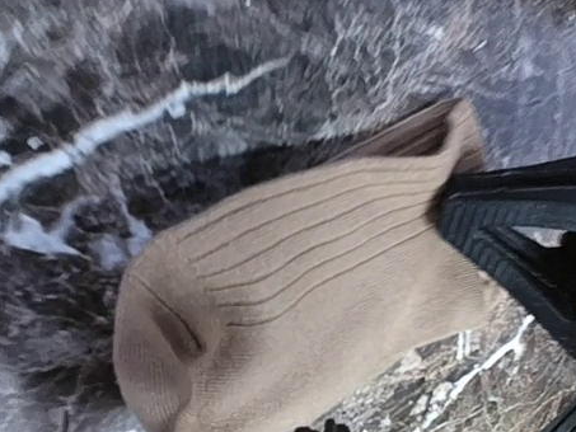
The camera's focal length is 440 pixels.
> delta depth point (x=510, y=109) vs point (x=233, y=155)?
60 millimeters
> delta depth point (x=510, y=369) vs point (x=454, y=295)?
51 millimeters
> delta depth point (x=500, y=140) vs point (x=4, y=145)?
88 millimeters
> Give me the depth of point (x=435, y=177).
146 millimeters
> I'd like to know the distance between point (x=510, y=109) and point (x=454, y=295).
93 millimeters
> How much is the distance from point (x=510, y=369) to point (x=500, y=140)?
129 millimeters
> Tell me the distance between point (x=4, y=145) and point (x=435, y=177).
134 millimeters
